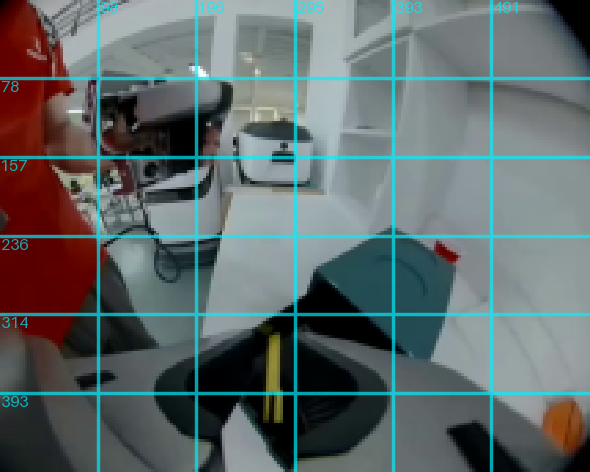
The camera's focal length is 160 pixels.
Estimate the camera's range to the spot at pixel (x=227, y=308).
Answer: 7.4 in
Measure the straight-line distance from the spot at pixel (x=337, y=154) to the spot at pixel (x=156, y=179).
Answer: 20.7 in
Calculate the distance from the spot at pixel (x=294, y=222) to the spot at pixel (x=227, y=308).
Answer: 10.4 in
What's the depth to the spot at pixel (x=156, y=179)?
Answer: 6.2 in
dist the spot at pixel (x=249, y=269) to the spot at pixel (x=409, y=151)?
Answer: 16.1 in
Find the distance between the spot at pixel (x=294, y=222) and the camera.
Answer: 15.9 in
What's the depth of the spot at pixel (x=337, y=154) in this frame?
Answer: 20.7 in
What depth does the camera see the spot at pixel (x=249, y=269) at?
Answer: 10.0 in
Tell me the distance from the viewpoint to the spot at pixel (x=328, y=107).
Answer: 40.7 in
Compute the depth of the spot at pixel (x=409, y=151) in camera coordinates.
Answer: 12.0 in
